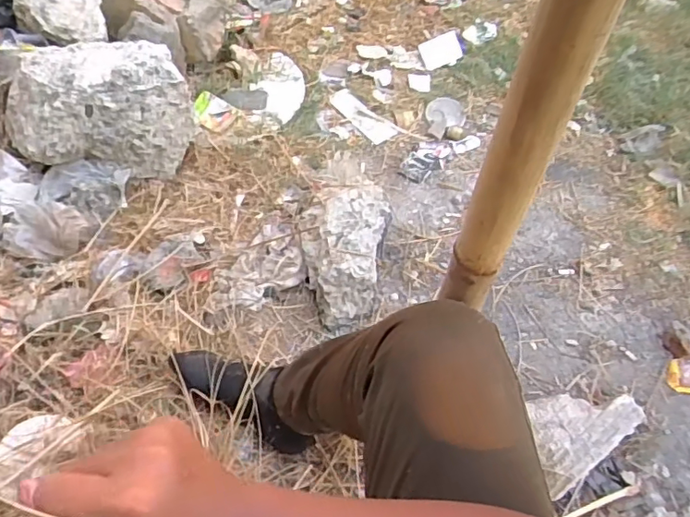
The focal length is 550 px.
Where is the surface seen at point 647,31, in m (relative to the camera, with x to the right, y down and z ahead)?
(0.756, -0.568, 1.388)

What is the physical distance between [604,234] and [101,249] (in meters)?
0.949

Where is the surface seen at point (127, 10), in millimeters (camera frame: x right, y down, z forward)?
(-489, -557, 1244)

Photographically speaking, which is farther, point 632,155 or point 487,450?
point 632,155

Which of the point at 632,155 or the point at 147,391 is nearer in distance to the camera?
the point at 147,391

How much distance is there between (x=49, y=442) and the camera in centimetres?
79.5

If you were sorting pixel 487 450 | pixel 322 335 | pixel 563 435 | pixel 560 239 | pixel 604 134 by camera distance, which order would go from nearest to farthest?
pixel 487 450 → pixel 563 435 → pixel 322 335 → pixel 560 239 → pixel 604 134

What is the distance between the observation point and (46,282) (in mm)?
956

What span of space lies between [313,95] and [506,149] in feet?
3.245

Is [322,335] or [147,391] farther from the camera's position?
[322,335]

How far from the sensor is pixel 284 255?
1023 mm

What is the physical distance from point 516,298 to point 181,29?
910 mm

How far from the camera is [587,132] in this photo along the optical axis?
1246mm

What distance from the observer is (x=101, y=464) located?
11.36 inches

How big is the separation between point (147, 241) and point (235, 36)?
611 millimetres

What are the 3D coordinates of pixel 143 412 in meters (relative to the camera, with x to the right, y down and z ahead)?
(-0.295, 0.225, 0.813)

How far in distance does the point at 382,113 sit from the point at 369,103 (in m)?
0.042

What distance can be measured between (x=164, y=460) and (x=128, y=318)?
67.6cm

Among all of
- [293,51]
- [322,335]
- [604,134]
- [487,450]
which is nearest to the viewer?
[487,450]

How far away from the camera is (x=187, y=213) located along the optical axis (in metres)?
1.067

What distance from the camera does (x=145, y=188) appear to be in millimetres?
1107

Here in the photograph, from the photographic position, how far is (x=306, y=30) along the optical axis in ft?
4.686

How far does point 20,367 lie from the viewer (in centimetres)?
86.6
